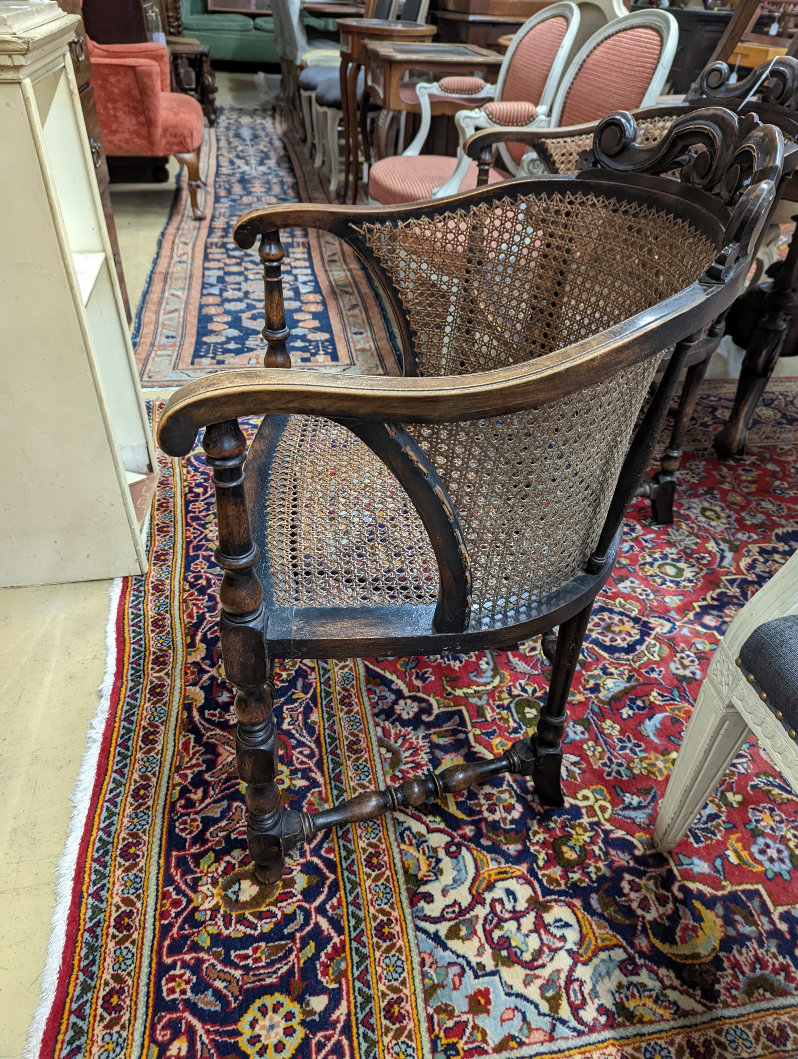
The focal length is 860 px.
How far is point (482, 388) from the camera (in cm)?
86.9
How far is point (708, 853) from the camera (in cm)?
137.0
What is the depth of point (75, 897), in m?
1.25
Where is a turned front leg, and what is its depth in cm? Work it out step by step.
Pixel: (247, 651)
Opposite edges: (221, 423), (269, 880)
Size in the image = sqrt((269 - 221)^2 + (880 - 423)^2) = 460 px
Real size: about 53.5 cm
Depth = focal length * real size / size in the image = 860 * 53.5 / 460 = 100.0 cm
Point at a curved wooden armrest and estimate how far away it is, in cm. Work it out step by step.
Pixel: (442, 389)
Opposite edges: (158, 427), (734, 295)
Size in the image = sqrt((734 - 158)^2 + (427 - 295)^2) = 591 px
Real size: about 60.1 cm
Depth = focal length * real size / size in the image = 860 * 60.1 / 591 = 87.5 cm
